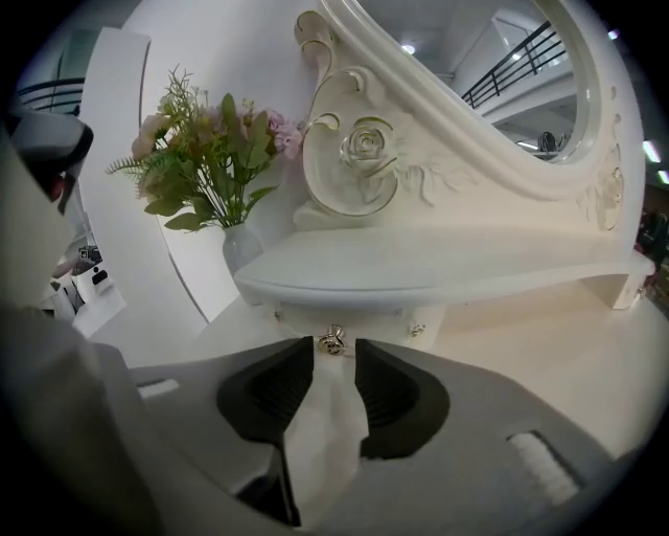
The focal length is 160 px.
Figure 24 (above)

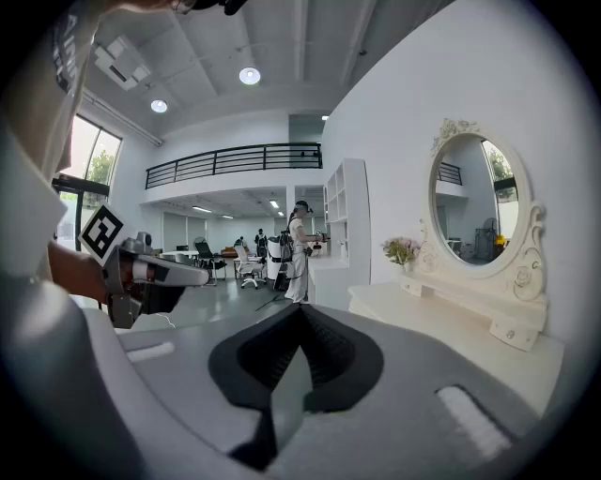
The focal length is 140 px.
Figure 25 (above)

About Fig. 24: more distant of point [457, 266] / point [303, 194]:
point [303, 194]
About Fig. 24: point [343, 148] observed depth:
15.2 cm
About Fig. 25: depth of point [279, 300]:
217.8 cm
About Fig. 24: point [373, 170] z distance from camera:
15.0 cm
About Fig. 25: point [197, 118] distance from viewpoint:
293.0 cm
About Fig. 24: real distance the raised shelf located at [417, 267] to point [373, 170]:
11.3 cm
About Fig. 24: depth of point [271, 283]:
11.0 cm
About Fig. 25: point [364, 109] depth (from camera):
112.3 cm
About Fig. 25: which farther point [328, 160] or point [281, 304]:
point [328, 160]
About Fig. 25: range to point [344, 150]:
187.7 cm
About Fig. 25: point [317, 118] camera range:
358.4 cm
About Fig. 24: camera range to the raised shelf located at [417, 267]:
10.1 cm
